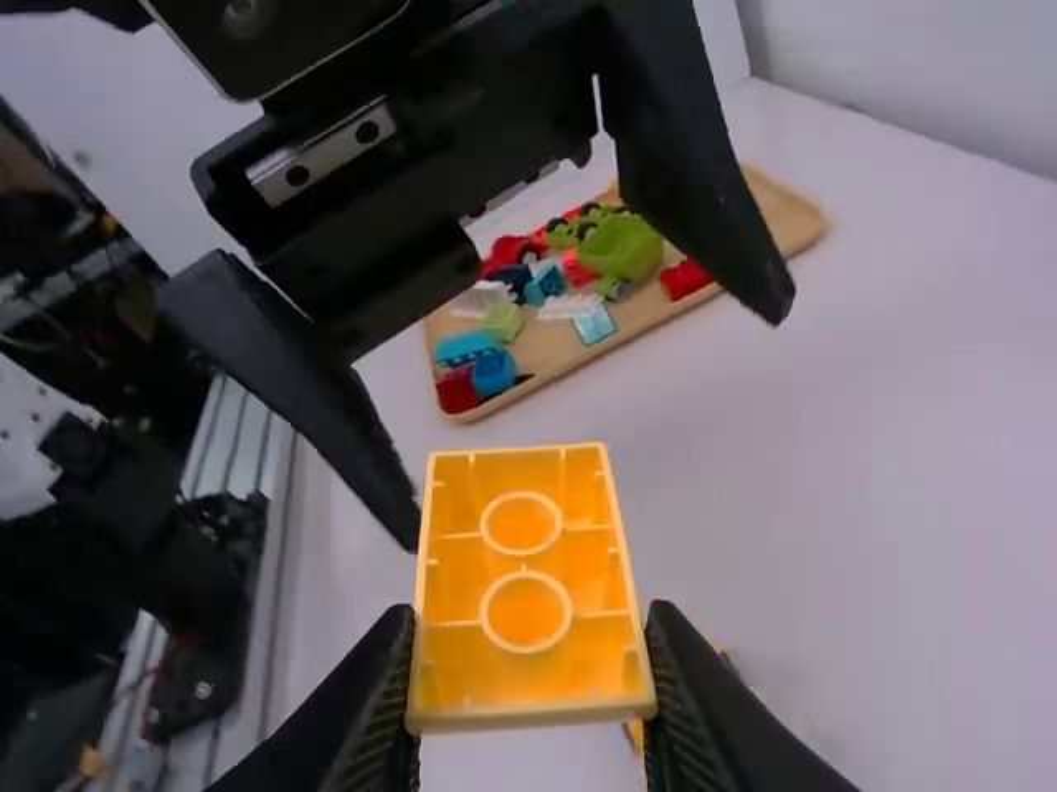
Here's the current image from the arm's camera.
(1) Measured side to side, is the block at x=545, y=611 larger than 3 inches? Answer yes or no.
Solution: No
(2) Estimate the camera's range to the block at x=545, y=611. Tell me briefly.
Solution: The block at x=545, y=611 sits about 4 inches away.
